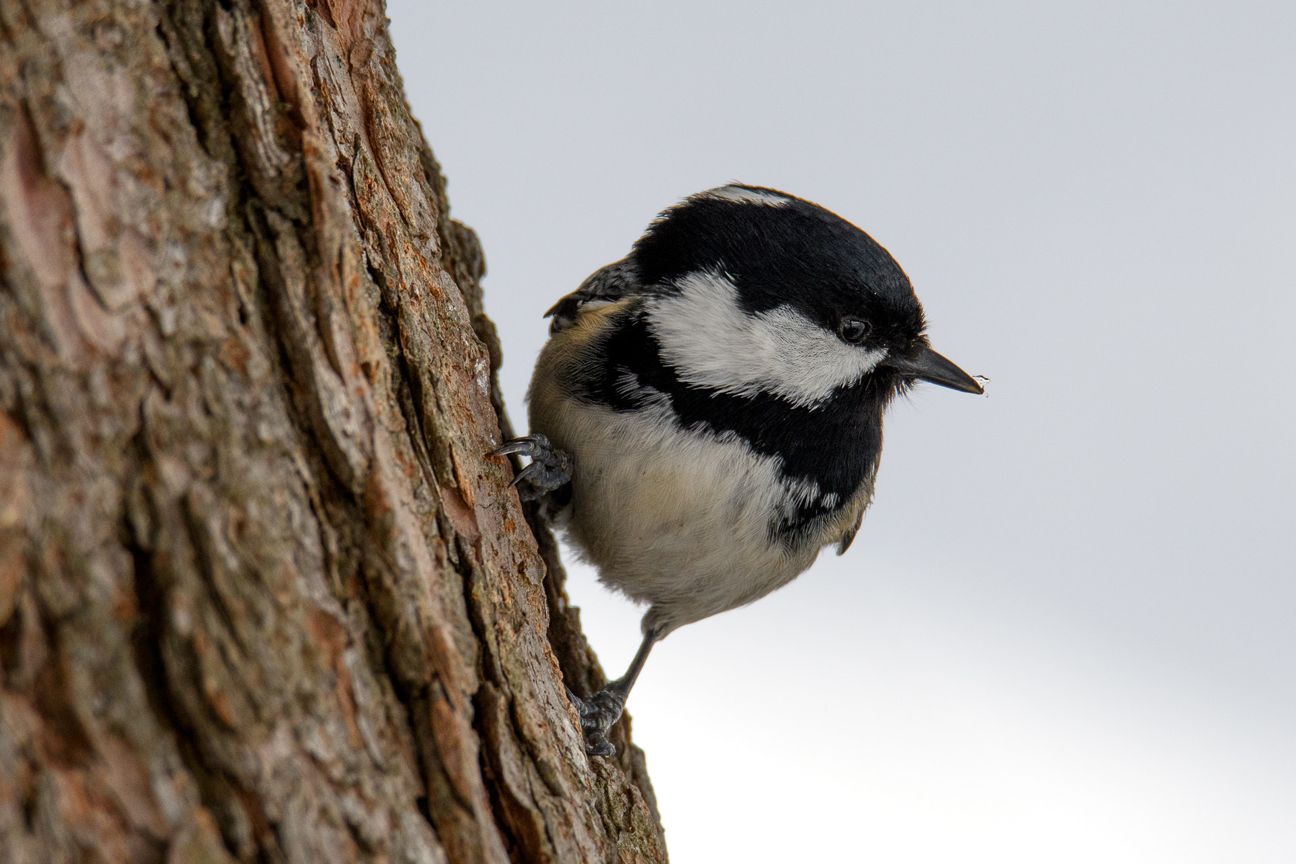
The bird at (718,408) measures 0.036 m across.
The bird at (718,408) is at a depth of 0.140 m.
